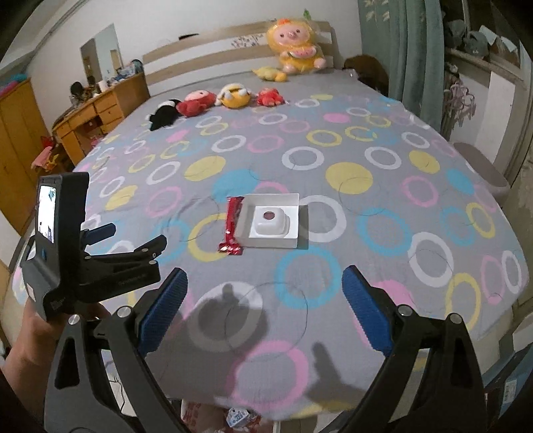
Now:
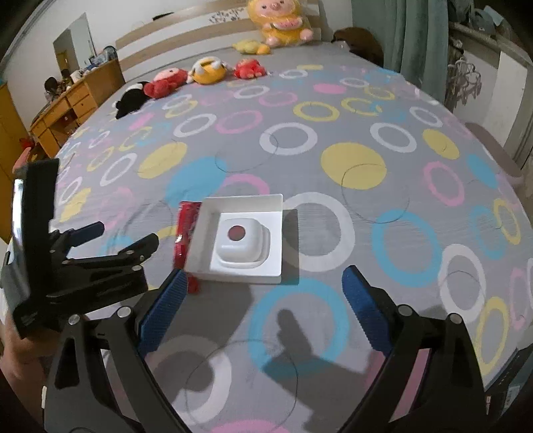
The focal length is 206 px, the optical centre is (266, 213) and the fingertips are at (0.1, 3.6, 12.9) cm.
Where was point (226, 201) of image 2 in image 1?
[259, 198]
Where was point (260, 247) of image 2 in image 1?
[283, 225]
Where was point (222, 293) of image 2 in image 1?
[257, 254]
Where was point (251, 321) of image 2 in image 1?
[276, 271]
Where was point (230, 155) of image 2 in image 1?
[260, 168]
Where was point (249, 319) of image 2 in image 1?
[275, 269]
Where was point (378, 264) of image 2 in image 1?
[362, 241]
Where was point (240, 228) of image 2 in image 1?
[271, 213]
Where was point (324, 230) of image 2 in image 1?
[325, 218]
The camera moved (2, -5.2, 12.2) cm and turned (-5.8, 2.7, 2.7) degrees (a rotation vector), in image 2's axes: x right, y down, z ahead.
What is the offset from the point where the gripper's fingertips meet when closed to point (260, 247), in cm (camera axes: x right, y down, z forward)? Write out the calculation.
In image 1: (283, 225)
Lens distortion: small
With the camera's turn undone = (283, 225) rotated by (5.8, -2.7, -2.7) degrees = (273, 204)
Shift in y = 204 - 247 = -43 px
Pixels from centre = 204 - 213 = -9 px
Depth = (focal length × move down - pixels from centre × move ahead) / shift = (206 × (-5.2) - (-9) × 12.2) / (-43) = (-1071.2 - (-109.8)) / (-43) = -961.4 / (-43) = 22.4 cm
Right of the camera = (x - centre x) × depth / focal length = (260 - 266) × 22.4 / 206 = -0.7 cm
Down from the camera = (y - centre y) × depth / focal length = (247 - 213) × 22.4 / 206 = 3.7 cm
Offset = (right, down, depth) - fingertips = (-0.7, 3.7, 22.4) - (0.1, 3.6, 12.9) = (-0.8, 0.1, 9.5) cm
Would closing now pinch that exact spot? no
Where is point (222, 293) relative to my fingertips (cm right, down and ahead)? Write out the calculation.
In image 1: (257, 254)
Lens distortion: too large to triangulate
Depth ≈ 20.0 cm
Right of the camera ≈ -4.6 cm
Down from the camera ≈ 8.4 cm
Offset = (right, down, depth) - fingertips = (-4.6, 8.4, 20.0) - (0.1, 3.6, 12.9) = (-4.7, 4.8, 7.1) cm
Would closing now pinch that exact spot? no
